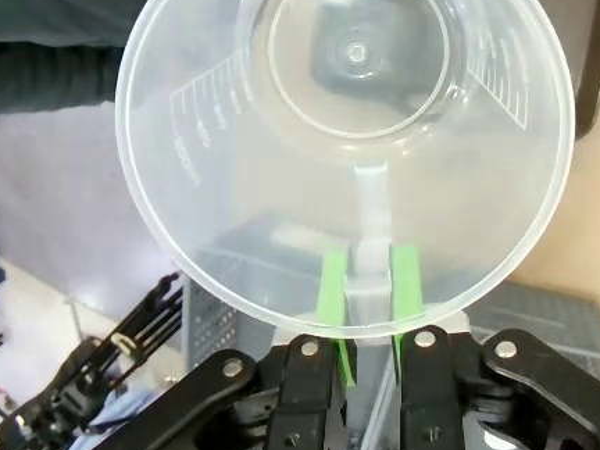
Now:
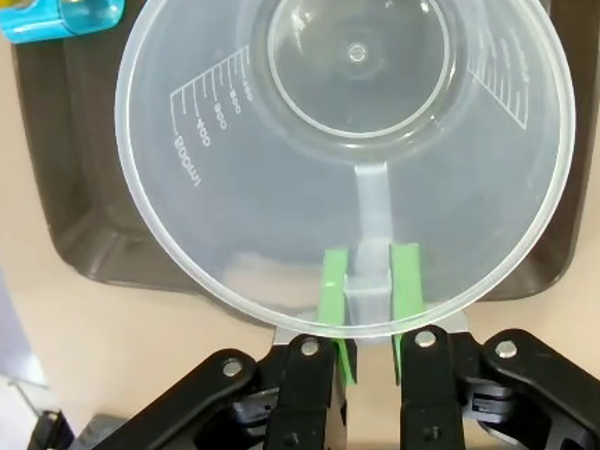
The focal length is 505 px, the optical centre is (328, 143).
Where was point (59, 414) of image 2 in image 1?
[104, 340]
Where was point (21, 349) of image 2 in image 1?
[91, 270]
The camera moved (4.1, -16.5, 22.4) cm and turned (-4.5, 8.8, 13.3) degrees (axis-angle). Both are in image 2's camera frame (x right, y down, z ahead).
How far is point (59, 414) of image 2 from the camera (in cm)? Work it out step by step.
In image 1: (104, 340)
Lens distortion: too large to triangulate
Depth ≈ 173.4 cm
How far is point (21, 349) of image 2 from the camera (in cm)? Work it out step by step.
In image 1: (91, 270)
Lens distortion: too large to triangulate
Depth ≈ 163.5 cm
